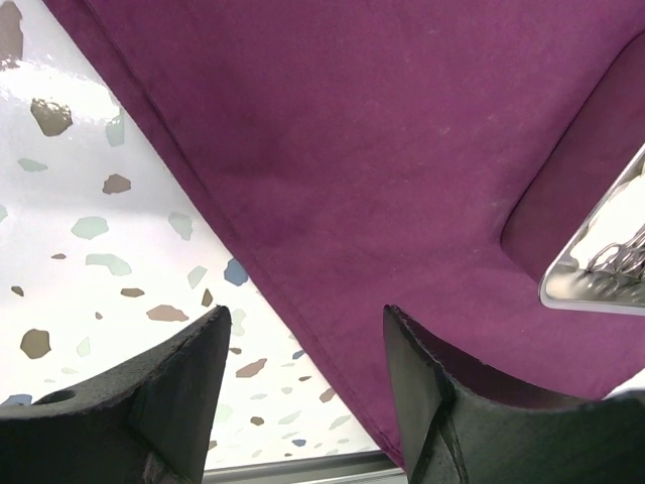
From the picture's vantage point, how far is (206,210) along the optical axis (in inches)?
6.88

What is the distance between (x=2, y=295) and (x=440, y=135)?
213mm

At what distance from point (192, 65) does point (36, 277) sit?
0.115m

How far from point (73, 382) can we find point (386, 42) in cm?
23.1

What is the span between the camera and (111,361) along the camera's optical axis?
210 mm

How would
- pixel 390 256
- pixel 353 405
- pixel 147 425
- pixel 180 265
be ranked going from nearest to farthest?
pixel 147 425 → pixel 180 265 → pixel 390 256 → pixel 353 405

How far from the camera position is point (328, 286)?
8.94 inches

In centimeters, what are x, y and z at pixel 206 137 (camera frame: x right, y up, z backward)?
(-5.0, 4.3, -15.8)

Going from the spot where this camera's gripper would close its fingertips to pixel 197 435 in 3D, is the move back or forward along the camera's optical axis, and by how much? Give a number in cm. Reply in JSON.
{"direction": "back", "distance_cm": 4.1}

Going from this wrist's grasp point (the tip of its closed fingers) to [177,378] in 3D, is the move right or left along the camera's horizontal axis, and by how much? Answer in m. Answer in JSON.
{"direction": "left", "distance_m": 0.028}

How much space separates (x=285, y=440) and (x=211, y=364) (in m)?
0.224

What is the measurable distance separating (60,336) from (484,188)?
23.4cm

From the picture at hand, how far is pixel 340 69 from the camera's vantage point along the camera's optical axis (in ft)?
0.521

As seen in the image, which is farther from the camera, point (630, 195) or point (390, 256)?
point (630, 195)

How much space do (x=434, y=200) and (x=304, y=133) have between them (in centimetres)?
8.5

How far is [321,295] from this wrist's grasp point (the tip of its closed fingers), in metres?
0.082

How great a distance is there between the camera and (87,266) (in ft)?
0.571

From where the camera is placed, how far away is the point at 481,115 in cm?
19.2

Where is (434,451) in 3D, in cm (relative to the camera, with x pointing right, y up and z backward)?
(2.3, -4.4, -8.4)

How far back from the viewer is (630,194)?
0.261 m

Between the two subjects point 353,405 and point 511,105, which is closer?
point 511,105

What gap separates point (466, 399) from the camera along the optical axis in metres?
0.066

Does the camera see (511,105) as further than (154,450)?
Yes

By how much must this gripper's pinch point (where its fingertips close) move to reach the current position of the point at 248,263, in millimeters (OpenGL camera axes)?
(-33, 15, -52)

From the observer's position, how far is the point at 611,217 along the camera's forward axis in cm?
26.8

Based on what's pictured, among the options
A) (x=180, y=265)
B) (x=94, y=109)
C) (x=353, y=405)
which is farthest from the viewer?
(x=353, y=405)

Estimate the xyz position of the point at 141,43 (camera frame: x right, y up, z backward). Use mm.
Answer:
(-64, 69, -133)
